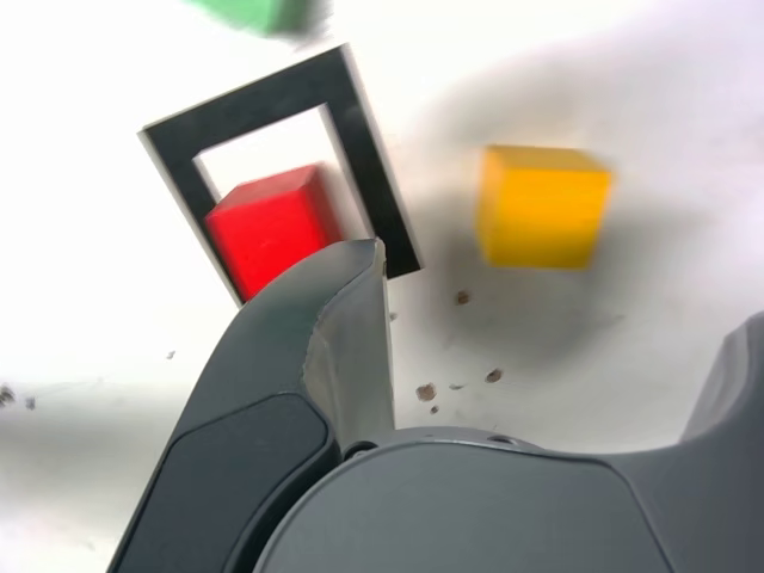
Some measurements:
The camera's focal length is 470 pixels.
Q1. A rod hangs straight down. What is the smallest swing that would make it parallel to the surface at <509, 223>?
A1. 86°.

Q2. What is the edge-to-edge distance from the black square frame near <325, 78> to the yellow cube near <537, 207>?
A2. 3.1 centimeters.

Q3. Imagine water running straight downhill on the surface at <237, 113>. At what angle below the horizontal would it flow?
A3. 0°.

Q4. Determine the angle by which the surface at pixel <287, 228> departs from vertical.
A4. 89°.

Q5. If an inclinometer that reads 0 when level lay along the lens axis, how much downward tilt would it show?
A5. 62°.

